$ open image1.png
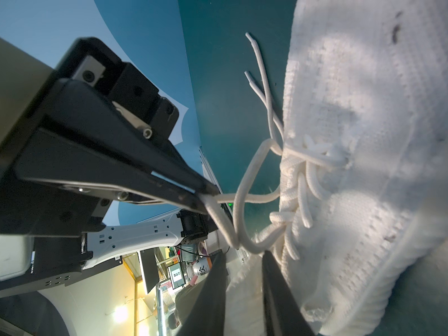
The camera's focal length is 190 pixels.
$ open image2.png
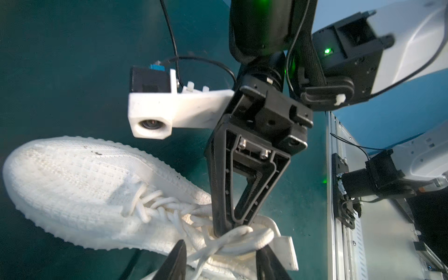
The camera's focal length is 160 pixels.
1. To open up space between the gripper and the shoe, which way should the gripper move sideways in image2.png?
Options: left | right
right
